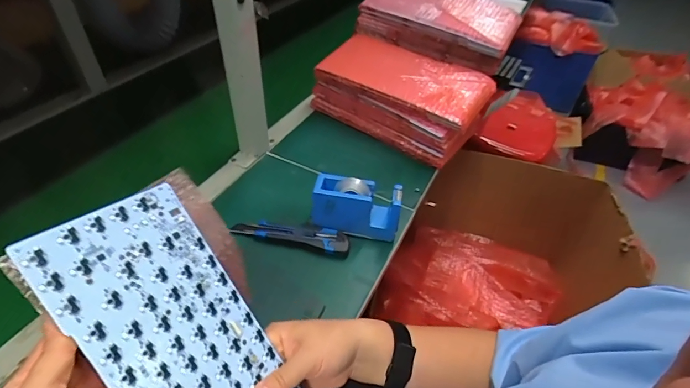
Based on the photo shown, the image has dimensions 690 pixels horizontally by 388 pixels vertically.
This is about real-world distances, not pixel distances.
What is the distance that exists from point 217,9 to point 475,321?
0.983 m

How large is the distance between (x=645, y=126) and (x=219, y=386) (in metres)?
2.253

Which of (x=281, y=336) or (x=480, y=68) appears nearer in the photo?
(x=281, y=336)

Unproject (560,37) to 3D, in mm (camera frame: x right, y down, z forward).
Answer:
(1348, -981, 2395)

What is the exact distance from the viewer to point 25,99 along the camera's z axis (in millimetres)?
834

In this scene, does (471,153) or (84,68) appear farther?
(471,153)

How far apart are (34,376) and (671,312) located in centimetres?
40.9

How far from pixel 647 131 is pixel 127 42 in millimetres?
2194

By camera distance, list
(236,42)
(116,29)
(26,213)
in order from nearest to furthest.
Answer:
(236,42)
(26,213)
(116,29)

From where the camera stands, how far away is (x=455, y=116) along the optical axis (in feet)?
2.220

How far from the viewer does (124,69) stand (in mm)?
917

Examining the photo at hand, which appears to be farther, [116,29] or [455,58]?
[116,29]

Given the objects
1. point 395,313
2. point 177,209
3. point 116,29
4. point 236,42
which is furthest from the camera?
point 395,313

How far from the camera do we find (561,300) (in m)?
1.105

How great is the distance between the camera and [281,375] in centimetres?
33.1

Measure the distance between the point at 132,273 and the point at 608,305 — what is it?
1.187 ft

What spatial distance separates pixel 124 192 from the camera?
35.72 inches

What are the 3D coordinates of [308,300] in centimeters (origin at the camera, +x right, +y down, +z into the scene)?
(-5.6, 16.3, 58.3)

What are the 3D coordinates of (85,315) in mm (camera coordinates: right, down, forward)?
(-176, 83, 261)

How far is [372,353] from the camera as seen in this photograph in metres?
0.381

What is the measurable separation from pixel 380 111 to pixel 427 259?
57.6cm

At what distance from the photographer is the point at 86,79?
83.4 cm

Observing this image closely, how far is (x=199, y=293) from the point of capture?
324 mm
